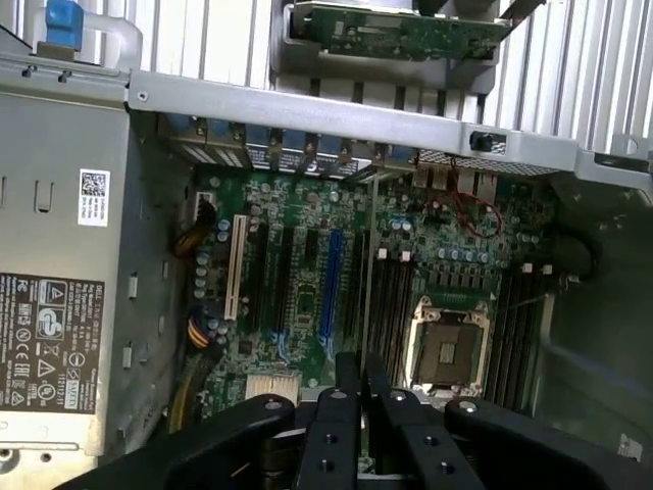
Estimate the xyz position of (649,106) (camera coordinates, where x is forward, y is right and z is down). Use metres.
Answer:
(0.407, 0.332, -0.146)

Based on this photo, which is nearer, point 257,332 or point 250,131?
point 250,131

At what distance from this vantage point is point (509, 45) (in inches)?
14.98

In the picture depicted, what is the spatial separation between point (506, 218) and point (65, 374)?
356 mm

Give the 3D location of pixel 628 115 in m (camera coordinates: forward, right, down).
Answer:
(0.404, 0.308, -0.136)

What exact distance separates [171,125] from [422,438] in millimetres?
201

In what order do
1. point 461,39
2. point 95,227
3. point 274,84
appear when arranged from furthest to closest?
point 274,84 > point 461,39 > point 95,227

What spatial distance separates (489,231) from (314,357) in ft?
0.647

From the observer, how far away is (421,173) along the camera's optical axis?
1.114 feet

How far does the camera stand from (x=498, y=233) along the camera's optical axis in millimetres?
370

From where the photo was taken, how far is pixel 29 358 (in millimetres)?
188

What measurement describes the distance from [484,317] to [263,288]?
0.207m

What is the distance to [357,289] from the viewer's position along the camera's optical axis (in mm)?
359

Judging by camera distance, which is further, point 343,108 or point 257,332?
point 257,332

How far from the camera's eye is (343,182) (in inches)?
13.75

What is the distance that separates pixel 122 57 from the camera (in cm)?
33.0

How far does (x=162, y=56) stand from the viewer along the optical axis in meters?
0.335

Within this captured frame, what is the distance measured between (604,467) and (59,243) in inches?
8.36

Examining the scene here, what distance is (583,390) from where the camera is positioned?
1.096 ft

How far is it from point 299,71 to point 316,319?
0.713 ft

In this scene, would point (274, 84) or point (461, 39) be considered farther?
point (274, 84)

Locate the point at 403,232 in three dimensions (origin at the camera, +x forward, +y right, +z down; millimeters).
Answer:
(359, 70, -16)

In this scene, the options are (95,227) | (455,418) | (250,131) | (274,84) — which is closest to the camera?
(455,418)
